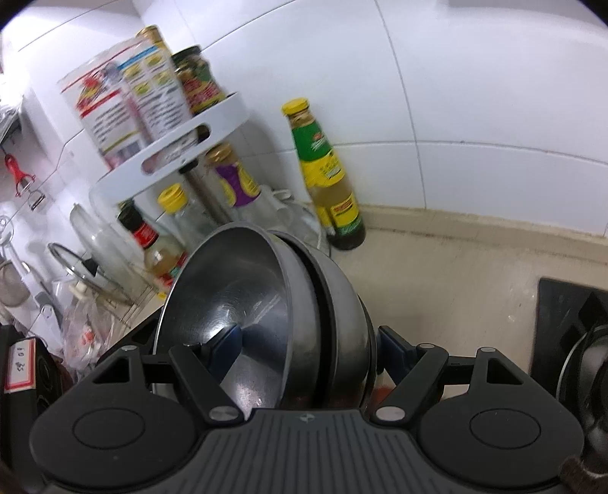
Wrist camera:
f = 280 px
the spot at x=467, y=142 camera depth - 31.7 centimeters.
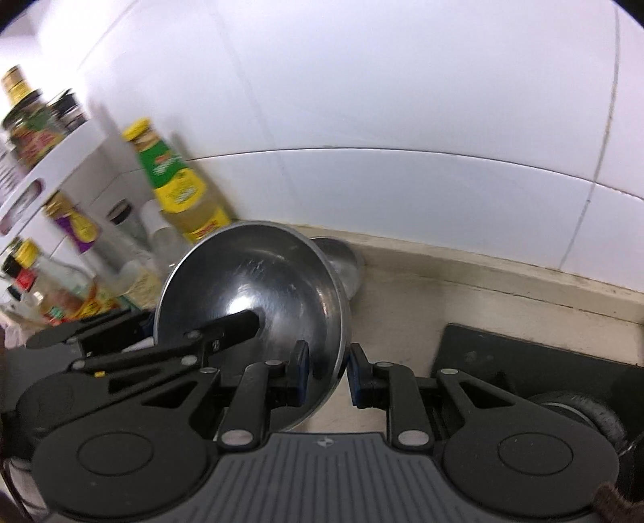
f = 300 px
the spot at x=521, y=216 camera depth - 24.3 centimeters.
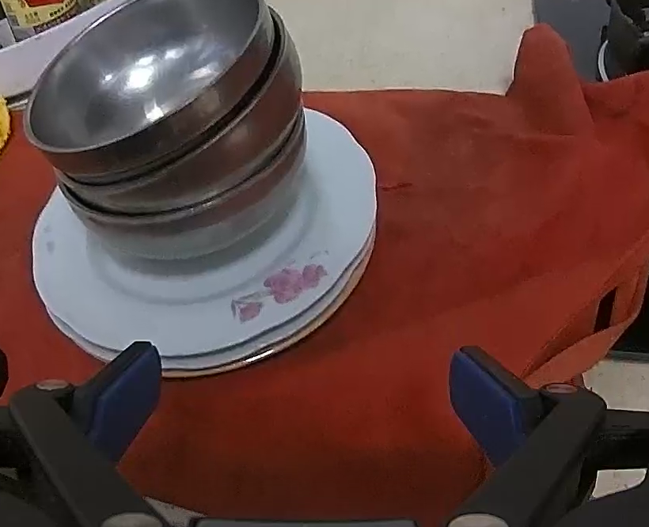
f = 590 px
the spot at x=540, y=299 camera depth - 24.5 centimeters.
